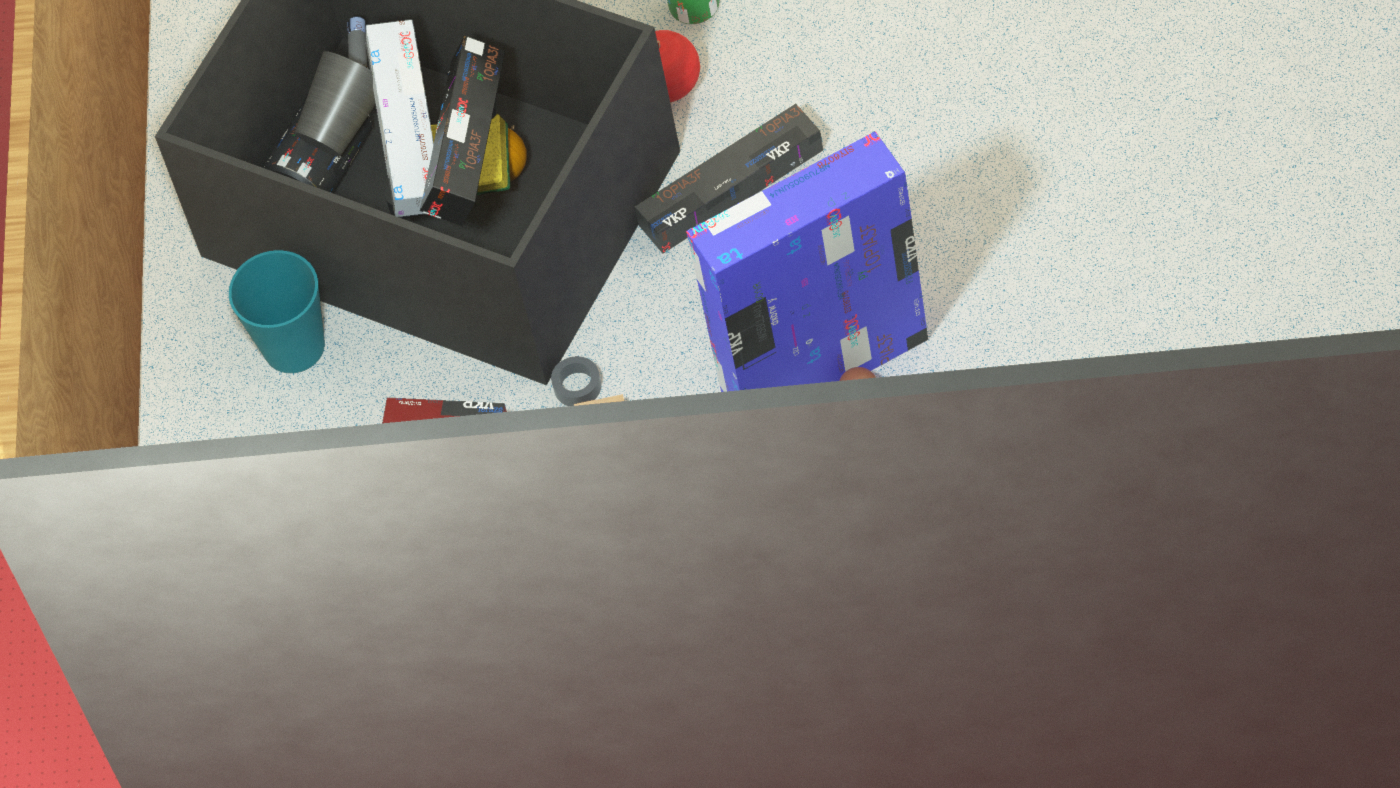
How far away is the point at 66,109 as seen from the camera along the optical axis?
4797mm

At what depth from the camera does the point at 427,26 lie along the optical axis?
4.71 m

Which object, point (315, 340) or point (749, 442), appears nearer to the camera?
point (749, 442)

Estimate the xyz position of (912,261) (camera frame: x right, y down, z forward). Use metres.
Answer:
(0.203, -0.127, 4.418)

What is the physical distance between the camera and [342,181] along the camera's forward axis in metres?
4.72

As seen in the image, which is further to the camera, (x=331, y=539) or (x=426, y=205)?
(x=426, y=205)

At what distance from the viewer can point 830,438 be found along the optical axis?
12.788 ft

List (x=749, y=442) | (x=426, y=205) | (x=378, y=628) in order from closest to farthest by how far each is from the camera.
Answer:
(x=749, y=442) → (x=378, y=628) → (x=426, y=205)

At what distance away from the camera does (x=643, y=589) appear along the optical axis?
4113 millimetres

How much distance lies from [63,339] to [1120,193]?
107.8cm

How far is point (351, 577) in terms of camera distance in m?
4.07

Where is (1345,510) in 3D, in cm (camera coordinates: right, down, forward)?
(56.5, 10.2, 404.0)

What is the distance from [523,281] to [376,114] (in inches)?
16.49

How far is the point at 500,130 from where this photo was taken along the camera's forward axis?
4.62m

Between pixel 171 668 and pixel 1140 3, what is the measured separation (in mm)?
1249

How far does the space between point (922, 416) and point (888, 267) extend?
54.9 cm

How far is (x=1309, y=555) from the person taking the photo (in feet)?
13.48
